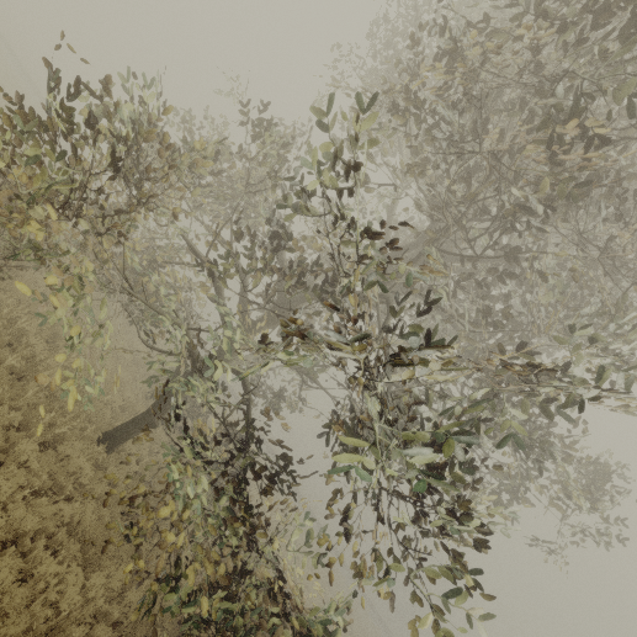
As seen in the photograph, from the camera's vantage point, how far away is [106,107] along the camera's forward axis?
6820mm

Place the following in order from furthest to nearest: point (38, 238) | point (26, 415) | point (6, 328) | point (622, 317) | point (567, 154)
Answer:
point (6, 328) > point (26, 415) > point (622, 317) > point (38, 238) > point (567, 154)

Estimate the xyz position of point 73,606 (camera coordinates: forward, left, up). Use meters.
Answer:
(6.00, 3.78, -4.41)

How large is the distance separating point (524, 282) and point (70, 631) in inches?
405

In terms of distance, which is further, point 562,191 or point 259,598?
point 259,598

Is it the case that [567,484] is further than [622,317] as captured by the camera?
Yes

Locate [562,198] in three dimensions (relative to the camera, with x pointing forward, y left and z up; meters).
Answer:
(4.63, -2.76, 1.38)

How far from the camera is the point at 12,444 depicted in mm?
7091

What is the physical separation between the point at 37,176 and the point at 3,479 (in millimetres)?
4785

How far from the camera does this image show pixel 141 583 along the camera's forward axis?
6730mm

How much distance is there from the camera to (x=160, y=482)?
5963mm

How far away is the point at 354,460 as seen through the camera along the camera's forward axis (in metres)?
2.36

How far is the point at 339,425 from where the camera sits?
4.80 meters

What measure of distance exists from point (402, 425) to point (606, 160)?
6.83 meters

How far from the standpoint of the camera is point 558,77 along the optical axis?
4.21m

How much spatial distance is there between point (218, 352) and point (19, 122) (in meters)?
6.67

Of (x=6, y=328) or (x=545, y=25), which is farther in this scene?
(x=6, y=328)

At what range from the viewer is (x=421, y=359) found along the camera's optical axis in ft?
12.4

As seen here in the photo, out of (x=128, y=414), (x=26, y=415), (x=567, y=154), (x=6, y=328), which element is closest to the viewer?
(x=567, y=154)

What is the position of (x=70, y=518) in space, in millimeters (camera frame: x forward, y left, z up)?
(7471, 4795, -3830)

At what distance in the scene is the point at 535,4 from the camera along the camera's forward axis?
14.9 ft

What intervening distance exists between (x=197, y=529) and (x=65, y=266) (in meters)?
5.38

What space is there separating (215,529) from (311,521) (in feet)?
6.74
